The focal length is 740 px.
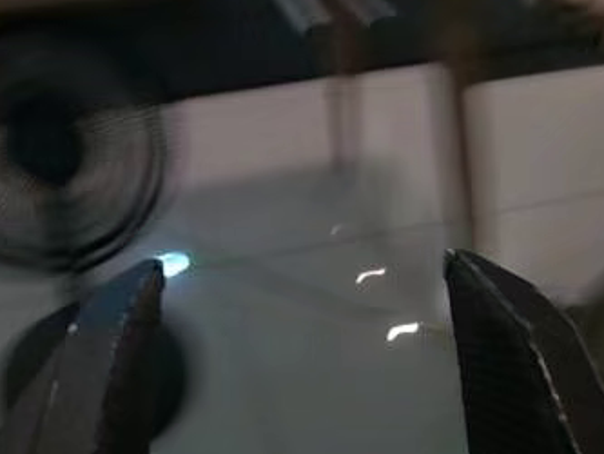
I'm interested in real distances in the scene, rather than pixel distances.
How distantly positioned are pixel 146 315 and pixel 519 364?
1.82 inches

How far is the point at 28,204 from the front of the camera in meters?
0.94

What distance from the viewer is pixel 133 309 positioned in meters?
0.09

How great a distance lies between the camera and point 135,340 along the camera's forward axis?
8.9 centimetres

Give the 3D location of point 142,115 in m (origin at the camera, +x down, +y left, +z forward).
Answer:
(-0.144, 0.206, 0.945)

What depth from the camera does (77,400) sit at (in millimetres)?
77

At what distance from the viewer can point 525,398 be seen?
0.08m

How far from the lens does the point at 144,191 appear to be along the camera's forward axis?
3.110 ft

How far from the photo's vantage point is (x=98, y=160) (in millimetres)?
945

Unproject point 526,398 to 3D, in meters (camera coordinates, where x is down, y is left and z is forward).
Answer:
(0.018, -0.024, 0.082)

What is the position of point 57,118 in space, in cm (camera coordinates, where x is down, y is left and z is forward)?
(-13.6, 30.9, 91.7)

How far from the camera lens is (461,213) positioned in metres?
1.05

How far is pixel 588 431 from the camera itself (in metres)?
0.08
